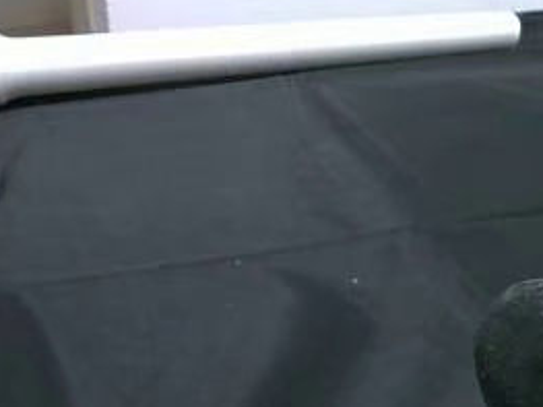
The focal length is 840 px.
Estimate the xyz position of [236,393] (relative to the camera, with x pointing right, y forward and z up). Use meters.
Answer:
(-0.011, 0.267, -0.061)

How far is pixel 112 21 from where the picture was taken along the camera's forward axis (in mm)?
687

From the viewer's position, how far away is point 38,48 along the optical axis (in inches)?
21.71

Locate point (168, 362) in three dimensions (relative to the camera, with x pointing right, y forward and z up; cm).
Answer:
(-3.6, 28.5, -5.5)

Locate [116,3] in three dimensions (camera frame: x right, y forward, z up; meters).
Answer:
(-0.125, 0.682, 0.160)

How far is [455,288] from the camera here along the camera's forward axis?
334 mm

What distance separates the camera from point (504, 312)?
99 millimetres

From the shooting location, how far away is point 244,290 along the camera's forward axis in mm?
333

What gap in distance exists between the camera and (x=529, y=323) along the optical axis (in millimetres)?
94

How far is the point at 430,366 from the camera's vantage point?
27.9cm

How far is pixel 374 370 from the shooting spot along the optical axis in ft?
0.912

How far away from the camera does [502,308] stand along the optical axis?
3.94 inches
